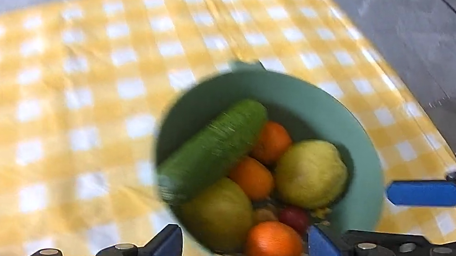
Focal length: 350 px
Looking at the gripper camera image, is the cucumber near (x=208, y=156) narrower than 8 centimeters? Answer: Yes.
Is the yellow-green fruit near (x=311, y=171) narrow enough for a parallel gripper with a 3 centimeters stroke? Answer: No.
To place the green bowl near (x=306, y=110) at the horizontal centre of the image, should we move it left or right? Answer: Left.
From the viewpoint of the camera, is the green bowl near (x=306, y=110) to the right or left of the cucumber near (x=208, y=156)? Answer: Right.
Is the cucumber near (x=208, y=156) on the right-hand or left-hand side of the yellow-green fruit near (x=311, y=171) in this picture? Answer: Left.
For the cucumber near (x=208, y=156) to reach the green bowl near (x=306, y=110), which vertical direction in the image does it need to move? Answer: Up.
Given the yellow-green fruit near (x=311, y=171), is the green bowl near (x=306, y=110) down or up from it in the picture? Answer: Up.
